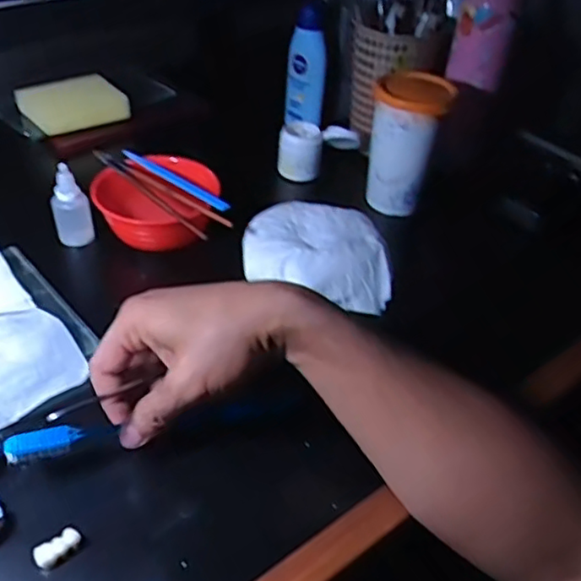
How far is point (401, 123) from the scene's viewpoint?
57.0cm

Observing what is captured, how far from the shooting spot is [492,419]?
0.35 metres

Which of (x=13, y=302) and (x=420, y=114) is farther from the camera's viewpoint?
(x=420, y=114)

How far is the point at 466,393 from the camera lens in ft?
1.16

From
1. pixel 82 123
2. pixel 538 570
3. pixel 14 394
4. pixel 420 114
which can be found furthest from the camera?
pixel 82 123

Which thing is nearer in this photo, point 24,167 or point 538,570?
point 538,570

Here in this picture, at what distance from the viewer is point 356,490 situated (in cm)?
41.3

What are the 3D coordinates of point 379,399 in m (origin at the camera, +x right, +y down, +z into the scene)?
(0.051, 0.063, 0.361)

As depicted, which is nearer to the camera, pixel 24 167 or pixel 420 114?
pixel 420 114

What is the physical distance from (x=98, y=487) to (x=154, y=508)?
0.127ft

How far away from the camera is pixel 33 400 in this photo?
1.421 ft

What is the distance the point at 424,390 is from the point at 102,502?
208mm

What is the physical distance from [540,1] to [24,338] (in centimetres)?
108.2

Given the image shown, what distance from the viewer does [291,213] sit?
567mm

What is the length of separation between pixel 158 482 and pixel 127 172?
0.957 ft

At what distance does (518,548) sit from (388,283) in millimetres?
229

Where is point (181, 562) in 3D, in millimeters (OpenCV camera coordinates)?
(-62, 157, 360)

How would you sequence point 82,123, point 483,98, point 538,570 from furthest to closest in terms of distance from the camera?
point 82,123
point 483,98
point 538,570

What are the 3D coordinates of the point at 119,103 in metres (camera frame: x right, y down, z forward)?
(-0.200, -0.219, 0.725)

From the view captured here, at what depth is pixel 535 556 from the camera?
13.70 inches

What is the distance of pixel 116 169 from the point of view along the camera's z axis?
0.57 meters

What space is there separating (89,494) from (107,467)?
0.068ft

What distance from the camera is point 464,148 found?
690 millimetres
